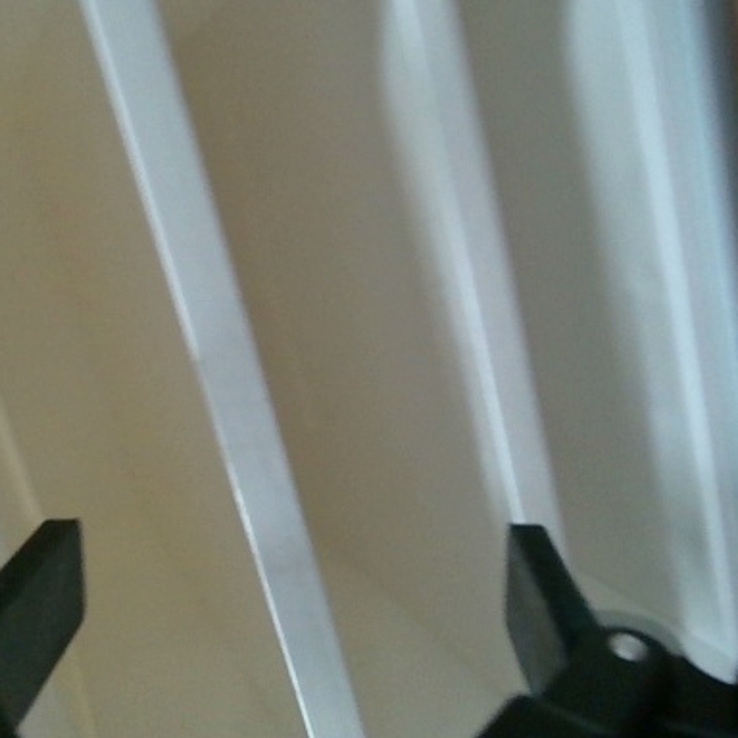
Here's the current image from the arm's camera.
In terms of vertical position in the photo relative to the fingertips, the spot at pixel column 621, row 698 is further down.
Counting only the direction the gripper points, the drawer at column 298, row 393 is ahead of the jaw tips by 0.144 metres.
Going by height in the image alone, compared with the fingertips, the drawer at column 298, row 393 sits higher.
